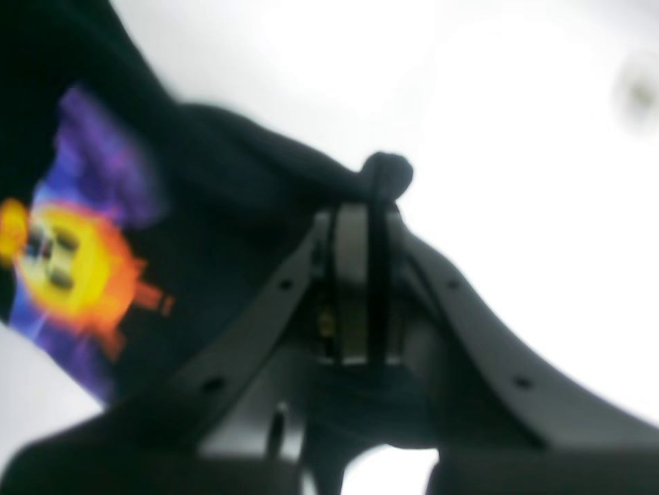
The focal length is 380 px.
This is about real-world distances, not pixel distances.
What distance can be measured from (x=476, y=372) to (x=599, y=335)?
392mm

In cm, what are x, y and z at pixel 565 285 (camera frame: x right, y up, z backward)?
(23.7, -3.8, -35.4)

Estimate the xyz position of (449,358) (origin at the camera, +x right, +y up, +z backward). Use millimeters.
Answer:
(23, -21, -69)

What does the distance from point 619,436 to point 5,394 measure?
364 mm

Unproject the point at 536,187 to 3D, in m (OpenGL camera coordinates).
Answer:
(0.212, 0.062, -0.364)

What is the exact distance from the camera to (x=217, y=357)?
0.065 metres

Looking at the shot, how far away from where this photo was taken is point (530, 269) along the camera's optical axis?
35.1cm

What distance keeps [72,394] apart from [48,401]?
0.052 ft

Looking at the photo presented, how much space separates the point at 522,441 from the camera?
1.81 inches

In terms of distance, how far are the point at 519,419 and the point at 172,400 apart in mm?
47

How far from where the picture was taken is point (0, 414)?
0.283 metres

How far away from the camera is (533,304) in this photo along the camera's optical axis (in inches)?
13.64

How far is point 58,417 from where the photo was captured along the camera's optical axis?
0.285 m

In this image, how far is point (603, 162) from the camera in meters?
0.379

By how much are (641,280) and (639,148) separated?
15.1 centimetres

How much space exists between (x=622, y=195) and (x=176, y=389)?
1.556 ft

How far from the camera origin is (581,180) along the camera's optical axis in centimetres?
37.3

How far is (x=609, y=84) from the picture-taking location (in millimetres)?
394
